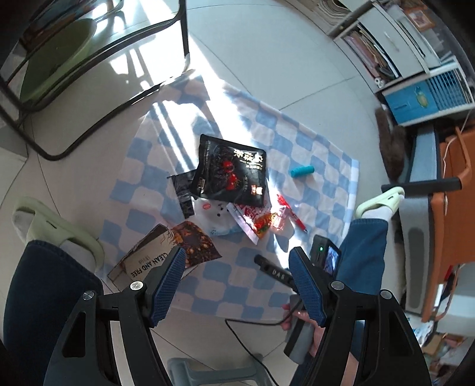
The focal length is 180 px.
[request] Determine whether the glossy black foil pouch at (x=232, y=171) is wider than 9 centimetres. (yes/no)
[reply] yes
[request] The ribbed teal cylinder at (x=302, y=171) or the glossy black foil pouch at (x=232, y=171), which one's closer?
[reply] the glossy black foil pouch
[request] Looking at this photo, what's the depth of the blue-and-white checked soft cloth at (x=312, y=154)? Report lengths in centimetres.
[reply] 46.5 centimetres
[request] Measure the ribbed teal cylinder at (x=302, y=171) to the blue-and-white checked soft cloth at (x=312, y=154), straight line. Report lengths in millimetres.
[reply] 79 millimetres
